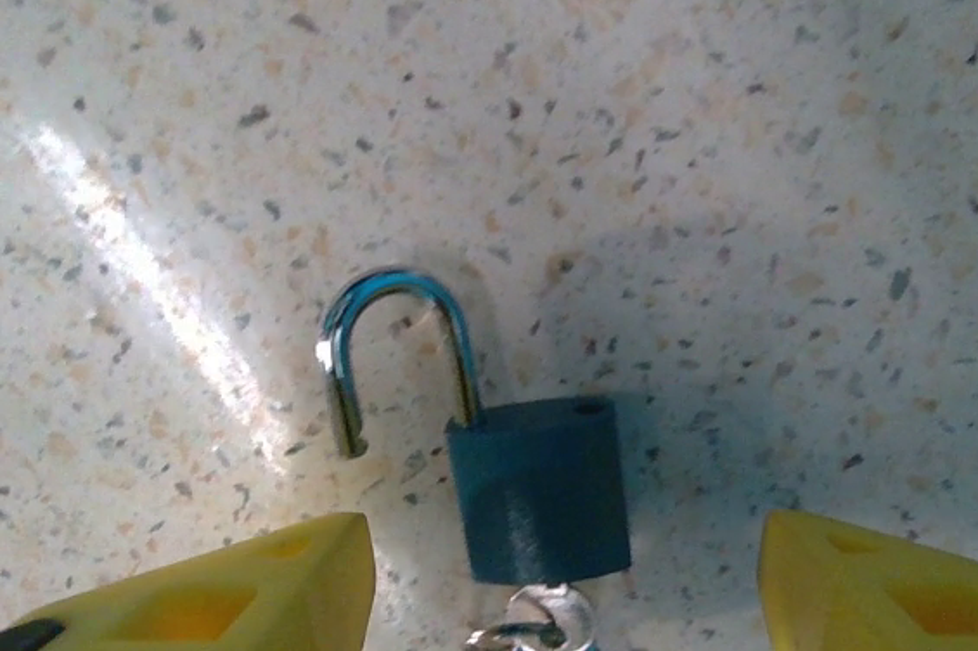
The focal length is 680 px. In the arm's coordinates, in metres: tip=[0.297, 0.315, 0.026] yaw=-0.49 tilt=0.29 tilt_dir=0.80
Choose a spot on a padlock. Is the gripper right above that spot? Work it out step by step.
Padlock: at (540, 504)
Spot straight below the gripper: (564, 536)
Gap right in the picture ≈ -0.004 m
Gap up in the picture ≈ 0.005 m
Picture right, in the arm's axes = (cos(yaw), sin(yaw)) = (cos(-0.49), sin(-0.49)) = (0.882, -0.471)
Picture up, in the arm's axes = (-sin(yaw), cos(yaw)) = (0.471, 0.882)
Move = gap right × picture right + gap up × picture up = -0.004 × (0.882, -0.471) + 0.005 × (0.471, 0.882) = (-0.001, 0.006) m
Target = tip + move = (0.297, 0.315) + (-0.001, 0.006) = (0.296, 0.321) m
Length of the move = √((-0.001)² + 0.006²) = 0.006 m
Lined up (within 0.02 m)? 0.006 < 0.02, so yes
